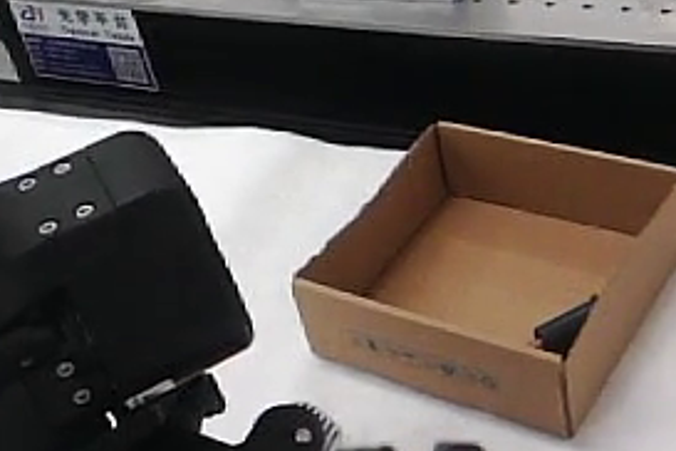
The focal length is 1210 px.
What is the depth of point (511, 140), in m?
0.659
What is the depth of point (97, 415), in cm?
33.5
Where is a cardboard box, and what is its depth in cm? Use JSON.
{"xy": [456, 350], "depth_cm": 55.0}
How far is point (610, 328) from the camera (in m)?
0.564
